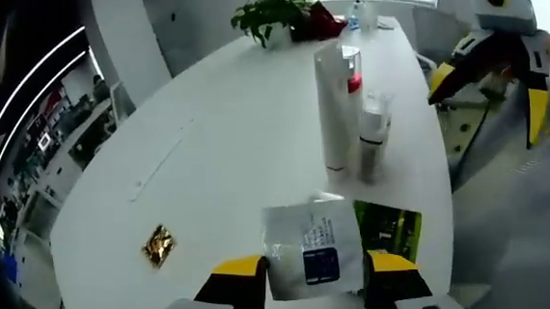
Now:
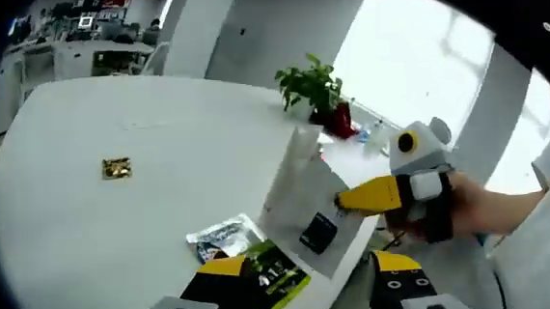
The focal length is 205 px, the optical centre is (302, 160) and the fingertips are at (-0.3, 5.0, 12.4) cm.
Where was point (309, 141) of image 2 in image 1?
[333, 62]
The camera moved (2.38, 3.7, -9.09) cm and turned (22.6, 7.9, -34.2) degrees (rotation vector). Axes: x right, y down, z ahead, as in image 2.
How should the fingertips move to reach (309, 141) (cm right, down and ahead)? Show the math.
Match in image 1: (333, 62)
Lens distortion: too large to triangulate
Depth by eye: about 30.0 cm
Right of the camera = (x - centre x) * depth / focal length = (309 - 302) * 30.0 / 205 = 1.0 cm
Down from the camera = (y - centre y) * depth / focal length = (141 - 160) * 30.0 / 205 = -2.8 cm
From the fingertips = (right, down, depth) - fingertips = (1.0, -2.8, 30.0) - (-0.3, 5.0, 12.4) = (1.3, -7.8, 17.6) cm
If I closed now, would that point be between the fingertips? no
